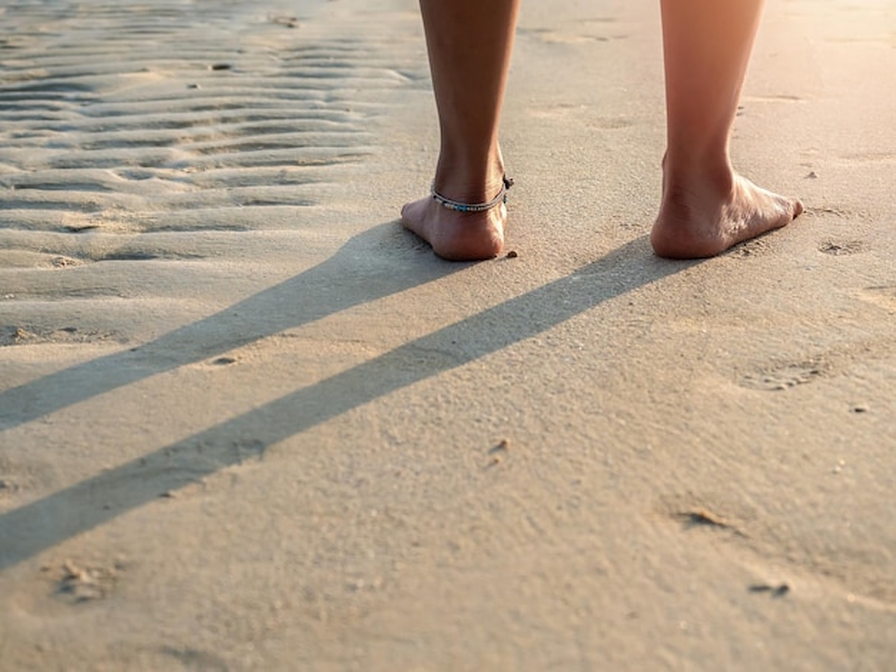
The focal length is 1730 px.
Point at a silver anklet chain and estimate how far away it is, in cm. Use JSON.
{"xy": [473, 205], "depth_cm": 172.6}
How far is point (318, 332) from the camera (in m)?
1.564
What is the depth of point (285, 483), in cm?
134.3
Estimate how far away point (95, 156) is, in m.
2.107
